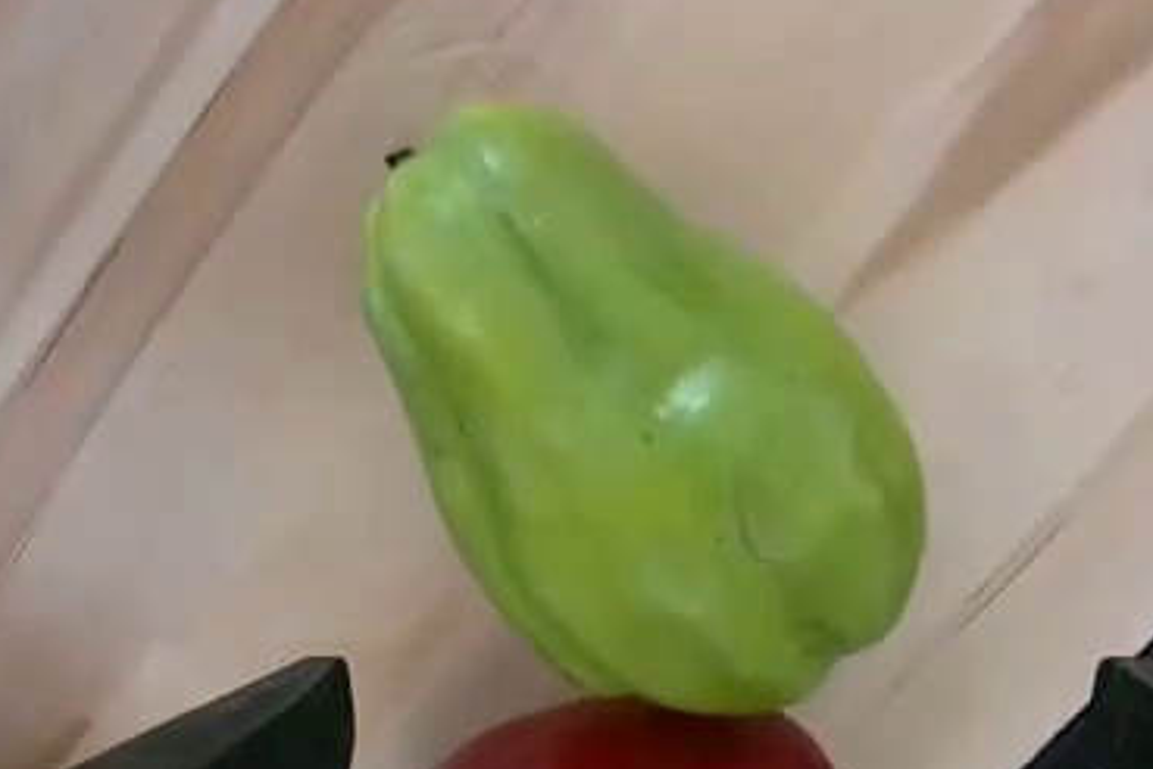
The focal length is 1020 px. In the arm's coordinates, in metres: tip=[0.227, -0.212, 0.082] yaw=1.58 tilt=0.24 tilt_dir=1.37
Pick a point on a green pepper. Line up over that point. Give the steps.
Green pepper: pixel (635, 404)
Spot straight below the gripper: (646, 560)
Offset right in the picture ≈ -0.001 m
Offset up in the picture ≈ 0.022 m
Picture right, in the arm's axes = (cos(yaw), sin(yaw)) = (cos(1.58), sin(1.58)) = (-0.009, 1.000)
Picture up, in the arm's axes = (-sin(yaw), cos(yaw)) = (-1.000, -0.009)
Move = offset right × picture right + offset up × picture up = -0.001 × (-0.009, 1.000) + 0.022 × (-1.000, -0.009) = (-0.022, -0.001) m
Goal = tip + move = (0.227, -0.212) + (-0.022, -0.001) = (0.205, -0.213) m
Distance to move = √((-0.022)² + (-0.001)²) = 0.022 m
Already lined up (within 0.02 m)? 0.022 ≥ 0.02, so no
